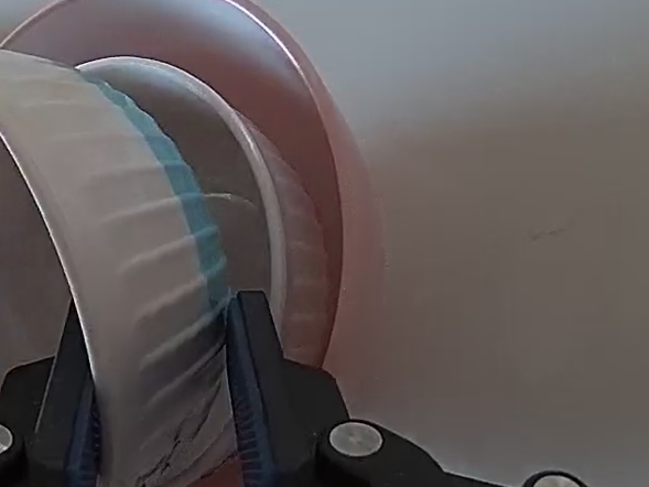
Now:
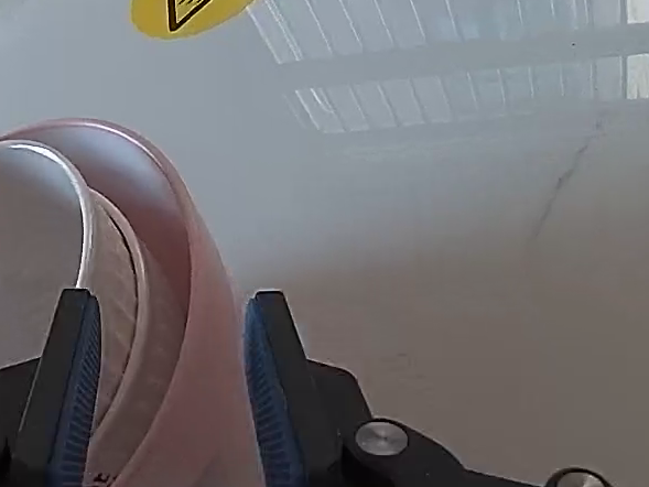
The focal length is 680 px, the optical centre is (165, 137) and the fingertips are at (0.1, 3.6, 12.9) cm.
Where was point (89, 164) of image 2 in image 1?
[164, 30]
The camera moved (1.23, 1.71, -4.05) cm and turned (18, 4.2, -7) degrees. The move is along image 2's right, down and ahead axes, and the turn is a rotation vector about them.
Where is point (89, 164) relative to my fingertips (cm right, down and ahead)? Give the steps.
Match in image 1: (164, 30)
Lens distortion: small
With the camera's turn undone = (164, 30) rotated by (-18, -4.2, 7) degrees = (114, 243)
Disparity in y = 243 − 164 = 79 px
Pixels from centre = 243 − 137 = 106 px
Depth = (focal length × move down − pixels from centre × move ahead) ÷ disparity = (680 × 1.71 − 106 × (-4.05)) ÷ 79 = (1162.8 − (-429.3)) ÷ 79 = 1592.1 ÷ 79 = 20.2 cm
Right of the camera = (x − centre x) × depth ÷ focal length = (89 − 165) × 20.2 ÷ 680 = -2.3 cm
Down from the camera = (y − centre y) × depth ÷ focal length = (164 − 137) × 20.2 ÷ 680 = 0.8 cm
Offset = (right, down, depth) − fingertips = (-2.3, 0.8, 20.2) − (0.1, 3.6, 12.9) = (-2.4, -2.8, 7.3) cm
Would the fingertips close on that exact spot? no
